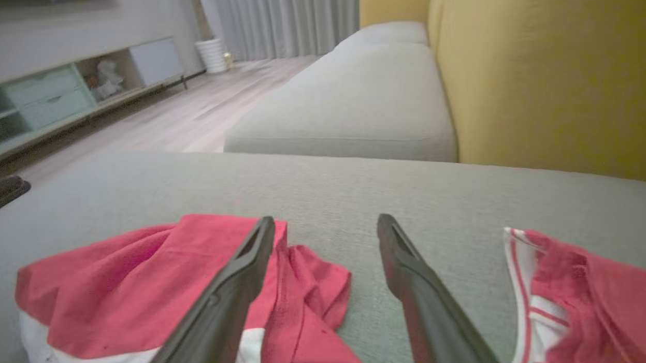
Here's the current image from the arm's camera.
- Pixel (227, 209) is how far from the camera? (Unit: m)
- ~0.306m.
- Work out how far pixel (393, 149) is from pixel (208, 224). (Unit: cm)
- ~41.5cm.
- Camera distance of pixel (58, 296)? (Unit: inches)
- ~6.4in.
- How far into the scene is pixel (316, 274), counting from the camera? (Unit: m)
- ~0.191m.
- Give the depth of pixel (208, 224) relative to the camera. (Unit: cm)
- ~20.6cm.
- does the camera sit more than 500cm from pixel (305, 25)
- No.
